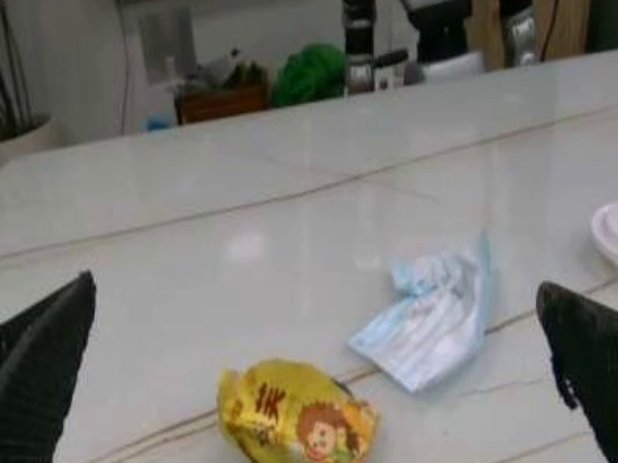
farther of the spot at x=510, y=7 and the spot at x=230, y=230 = the spot at x=510, y=7
the spot at x=330, y=74 vs the spot at x=71, y=351 depth delta = 214.5 centimetres
depth reading for the spot at x=476, y=394 = 36.6 centimetres
depth of the spot at x=443, y=407 = 36.1 centimetres
the spot at x=230, y=230 ↔ the spot at x=330, y=74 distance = 173.0 centimetres
